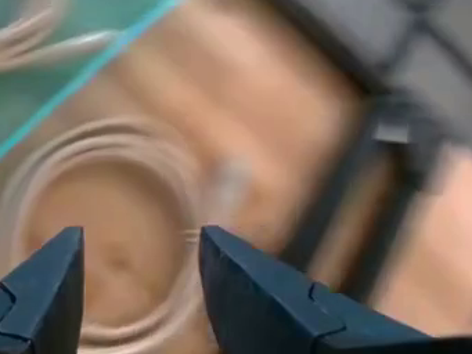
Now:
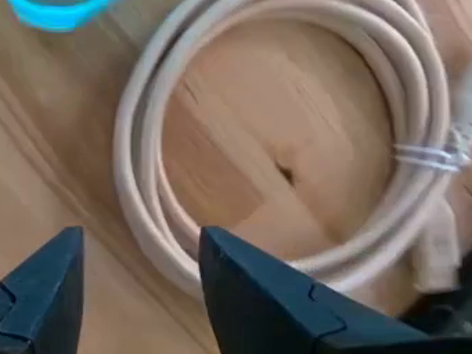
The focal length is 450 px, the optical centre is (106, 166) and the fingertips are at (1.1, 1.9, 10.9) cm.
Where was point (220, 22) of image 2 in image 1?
[57, 168]
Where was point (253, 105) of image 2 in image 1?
[88, 221]
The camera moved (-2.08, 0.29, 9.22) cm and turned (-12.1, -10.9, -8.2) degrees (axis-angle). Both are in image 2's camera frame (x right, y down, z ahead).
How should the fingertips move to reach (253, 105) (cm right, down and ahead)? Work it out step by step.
Same point in image 1: (88, 221)
Lens distortion: small
Without the rotation = (88, 221) rotated by (12.1, 10.9, 8.2) degrees = (173, 129)
Shift in x = 173 - 253 = -80 px
Pixels from centre = 173 - 106 = 67 px
Depth = (focal length * move right - pixels from centre * move ahead) / shift = (450 * (-2.08) - 67 * 9.22) / (-80) = (-936 - 617.74) / (-80) = -1553.74 / (-80) = 19.4 cm
Right of the camera = (x - centre x) * depth / focal length = (253 - 106) * 19.4 / 450 = 6.3 cm
Down from the camera = (y - centre y) * depth / focal length = (105 - 166) * 19.4 / 450 = -2.6 cm
From the fingertips = (right, down, depth) - fingertips = (6.3, -2.6, 19.4) - (1.1, 1.9, 10.9) = (5.2, -4.5, 8.5) cm
Is that point where the fingertips would close? no
